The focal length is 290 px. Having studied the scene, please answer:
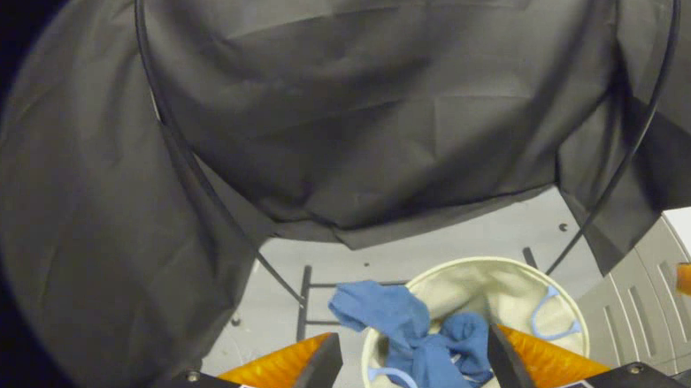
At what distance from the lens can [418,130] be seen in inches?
35.17

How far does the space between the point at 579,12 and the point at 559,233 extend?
3.320ft

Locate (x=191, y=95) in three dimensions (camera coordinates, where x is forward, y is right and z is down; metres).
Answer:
(0.795, -0.537, -0.358)

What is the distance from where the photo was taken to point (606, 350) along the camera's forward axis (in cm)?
34.3

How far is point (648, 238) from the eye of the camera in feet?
1.015

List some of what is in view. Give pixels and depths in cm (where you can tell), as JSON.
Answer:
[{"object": "blue clothes", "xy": [422, 353]}, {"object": "floor", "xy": [456, 232], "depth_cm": 107.6}]

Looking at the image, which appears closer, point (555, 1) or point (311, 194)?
point (555, 1)

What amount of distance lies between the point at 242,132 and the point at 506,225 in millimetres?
1088

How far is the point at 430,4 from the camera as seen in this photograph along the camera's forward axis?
613mm

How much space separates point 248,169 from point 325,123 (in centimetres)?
36.5

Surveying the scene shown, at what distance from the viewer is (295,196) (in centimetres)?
116.0

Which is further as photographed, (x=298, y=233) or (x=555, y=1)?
(x=298, y=233)

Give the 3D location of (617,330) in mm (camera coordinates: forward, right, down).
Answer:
(330, 572, 364)

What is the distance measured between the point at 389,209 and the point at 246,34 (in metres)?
0.880

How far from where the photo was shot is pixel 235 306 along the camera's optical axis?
3.808ft

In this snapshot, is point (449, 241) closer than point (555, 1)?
No

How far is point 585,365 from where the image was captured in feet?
0.216

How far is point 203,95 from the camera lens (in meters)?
0.801
